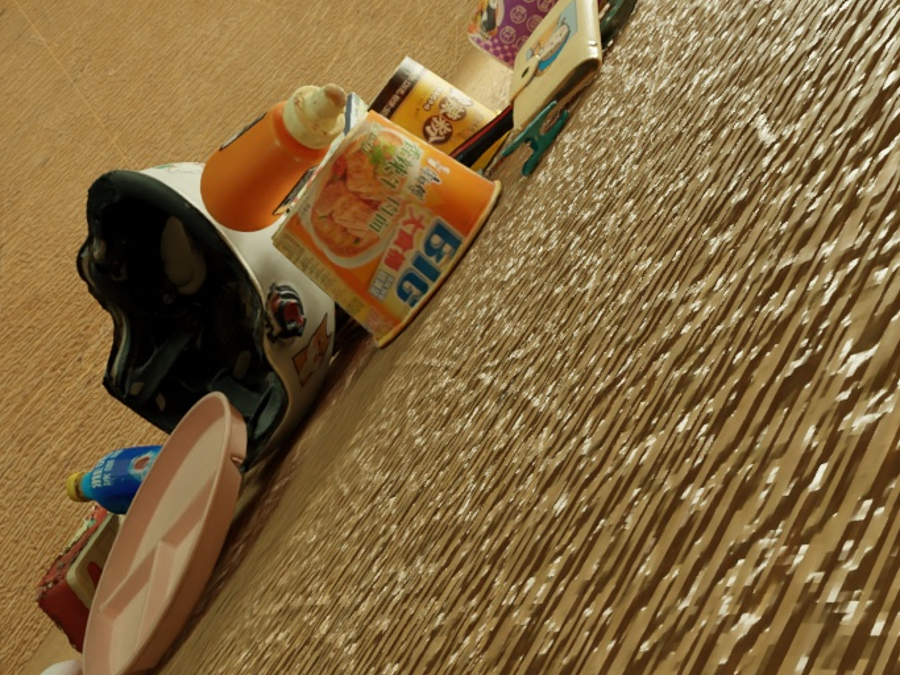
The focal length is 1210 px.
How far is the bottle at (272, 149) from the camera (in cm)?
83.5
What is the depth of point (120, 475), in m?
1.105
